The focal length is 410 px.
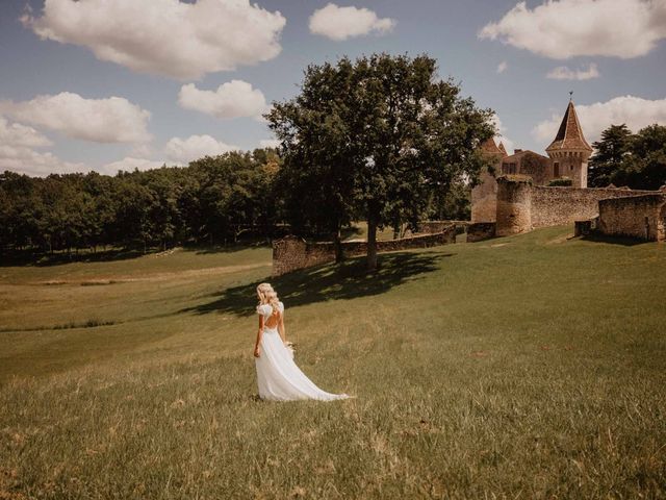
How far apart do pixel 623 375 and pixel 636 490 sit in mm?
6098

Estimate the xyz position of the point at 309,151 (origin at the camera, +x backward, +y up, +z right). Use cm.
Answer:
(-2950, 701, -167)

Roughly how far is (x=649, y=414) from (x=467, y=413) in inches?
81.8

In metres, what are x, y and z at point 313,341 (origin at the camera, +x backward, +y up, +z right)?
(-16.92, -3.72, -0.79)

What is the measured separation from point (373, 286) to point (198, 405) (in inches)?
838

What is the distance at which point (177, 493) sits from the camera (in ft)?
12.4

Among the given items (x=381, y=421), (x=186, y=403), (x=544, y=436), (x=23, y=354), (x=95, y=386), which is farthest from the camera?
(x=23, y=354)

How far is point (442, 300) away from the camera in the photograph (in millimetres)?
21875

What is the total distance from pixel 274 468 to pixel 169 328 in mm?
22312

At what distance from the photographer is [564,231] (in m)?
33.5

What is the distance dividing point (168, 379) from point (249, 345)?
7.33 meters

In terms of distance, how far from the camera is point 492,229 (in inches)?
1583

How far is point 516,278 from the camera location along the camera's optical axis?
76.9 feet

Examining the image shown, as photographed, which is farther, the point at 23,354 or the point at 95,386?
the point at 23,354

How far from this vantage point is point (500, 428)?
4816mm

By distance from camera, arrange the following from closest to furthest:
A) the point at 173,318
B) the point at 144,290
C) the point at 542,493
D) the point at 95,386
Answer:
the point at 542,493, the point at 95,386, the point at 173,318, the point at 144,290

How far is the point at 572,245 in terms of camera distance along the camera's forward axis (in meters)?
28.5

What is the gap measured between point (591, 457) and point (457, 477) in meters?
1.31

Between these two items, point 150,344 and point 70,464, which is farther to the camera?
point 150,344

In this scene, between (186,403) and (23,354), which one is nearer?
(186,403)

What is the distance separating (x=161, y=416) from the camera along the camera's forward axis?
22.0 ft

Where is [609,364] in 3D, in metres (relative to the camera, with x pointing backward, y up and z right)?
(-9.52, -2.62, 6.35)

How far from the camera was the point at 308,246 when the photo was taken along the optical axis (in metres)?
44.4
